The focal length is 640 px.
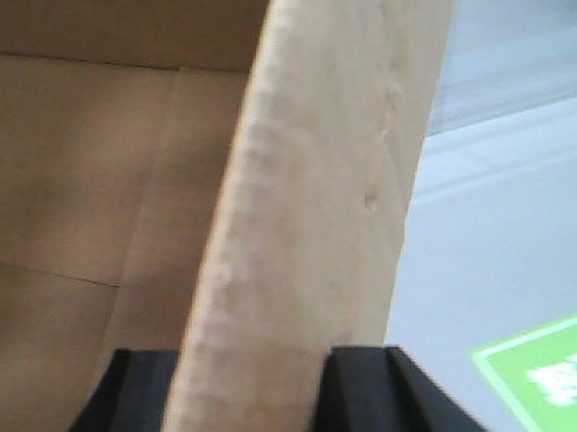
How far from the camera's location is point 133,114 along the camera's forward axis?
14.48 inches

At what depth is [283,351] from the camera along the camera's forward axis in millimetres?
85

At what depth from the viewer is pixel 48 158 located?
37.1cm

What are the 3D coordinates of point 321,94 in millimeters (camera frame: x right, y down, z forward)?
(5, -18, 93)

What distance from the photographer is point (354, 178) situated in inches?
4.77

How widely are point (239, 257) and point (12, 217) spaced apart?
0.329m

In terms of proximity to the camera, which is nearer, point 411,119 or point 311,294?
point 311,294

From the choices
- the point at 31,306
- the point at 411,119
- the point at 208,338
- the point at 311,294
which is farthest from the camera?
the point at 31,306

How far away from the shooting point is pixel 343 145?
11.0 cm

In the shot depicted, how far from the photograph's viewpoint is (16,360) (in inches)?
13.29

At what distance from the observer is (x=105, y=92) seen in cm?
37.5

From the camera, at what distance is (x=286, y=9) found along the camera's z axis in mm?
87

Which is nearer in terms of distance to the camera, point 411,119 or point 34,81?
point 411,119

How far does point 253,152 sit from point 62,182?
1.026 feet

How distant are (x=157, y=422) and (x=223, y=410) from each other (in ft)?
0.057

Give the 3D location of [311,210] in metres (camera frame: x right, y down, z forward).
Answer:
(0.003, -0.001, 0.095)

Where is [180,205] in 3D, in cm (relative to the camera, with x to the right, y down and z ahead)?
(-5.9, -0.6, 34.9)

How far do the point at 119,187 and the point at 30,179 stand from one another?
5.7 centimetres

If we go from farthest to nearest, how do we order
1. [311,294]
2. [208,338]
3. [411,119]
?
[411,119] → [311,294] → [208,338]

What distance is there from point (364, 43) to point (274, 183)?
0.150 ft

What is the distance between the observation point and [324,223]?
104 mm
